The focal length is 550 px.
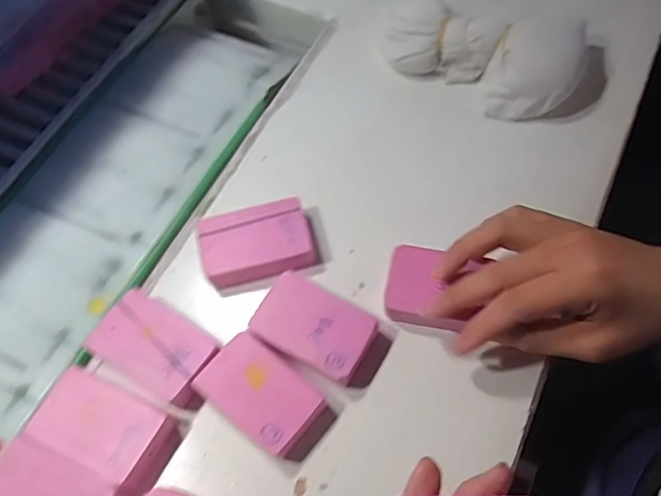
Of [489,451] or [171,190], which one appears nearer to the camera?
[489,451]

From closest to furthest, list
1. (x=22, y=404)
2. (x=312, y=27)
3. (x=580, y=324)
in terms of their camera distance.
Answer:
(x=580, y=324)
(x=22, y=404)
(x=312, y=27)

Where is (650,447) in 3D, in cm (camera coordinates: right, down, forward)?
(23.3, 14.5, 36.7)

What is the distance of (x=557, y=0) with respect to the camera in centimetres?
86.9

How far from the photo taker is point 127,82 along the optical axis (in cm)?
46.5

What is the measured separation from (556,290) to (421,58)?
23.2 centimetres

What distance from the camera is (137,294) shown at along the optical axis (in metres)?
0.36

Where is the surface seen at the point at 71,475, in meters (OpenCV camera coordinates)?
(-0.140, 0.125, 0.311)

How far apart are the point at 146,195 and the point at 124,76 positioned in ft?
0.41

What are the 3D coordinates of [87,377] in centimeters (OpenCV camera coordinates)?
(-14.1, 7.7, 33.8)

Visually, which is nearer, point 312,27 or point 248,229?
point 248,229

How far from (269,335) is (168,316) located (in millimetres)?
67

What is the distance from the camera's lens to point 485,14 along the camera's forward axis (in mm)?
898

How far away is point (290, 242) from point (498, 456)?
187 millimetres

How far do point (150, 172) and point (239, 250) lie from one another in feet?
0.34

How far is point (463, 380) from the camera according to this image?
0.33m

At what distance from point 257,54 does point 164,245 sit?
194mm

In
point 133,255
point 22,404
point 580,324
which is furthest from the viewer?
point 133,255

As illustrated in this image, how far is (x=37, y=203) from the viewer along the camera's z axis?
1.357ft

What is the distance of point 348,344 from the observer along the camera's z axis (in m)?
0.33

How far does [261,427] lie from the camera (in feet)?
1.02

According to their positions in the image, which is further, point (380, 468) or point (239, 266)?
point (239, 266)

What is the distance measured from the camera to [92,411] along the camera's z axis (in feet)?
1.08
